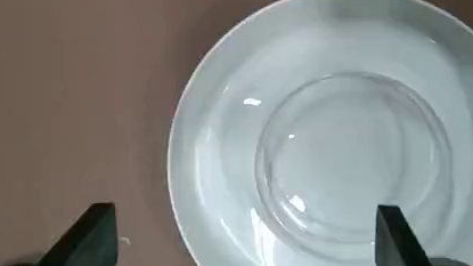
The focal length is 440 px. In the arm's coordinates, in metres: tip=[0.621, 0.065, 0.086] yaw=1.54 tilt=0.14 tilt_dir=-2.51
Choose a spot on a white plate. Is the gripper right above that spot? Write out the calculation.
White plate: at (347, 101)
Where the gripper would land: (272, 159)
Error right in the image ≈ 0.039 m
Error up in the image ≈ 0.032 m
Image right, in the arm's axes = (cos(yaw), sin(yaw)) = (cos(1.54), sin(1.54)) = (0.031, 1.000)
Image up, in the arm's axes = (-sin(yaw), cos(yaw)) = (-1.000, 0.031)
Move = error right × image right + error up × image up = 0.039 × (0.031, 1.000) + 0.032 × (-1.000, 0.031) = (-0.031, 0.040) m
Target = tip + move = (0.621, 0.065) + (-0.031, 0.040) = (0.590, 0.105) m
Distance to move = √((-0.031)² + 0.040²) = 0.051 m
Lined up (within 0.02 m)? 0.051 ≥ 0.02, so no
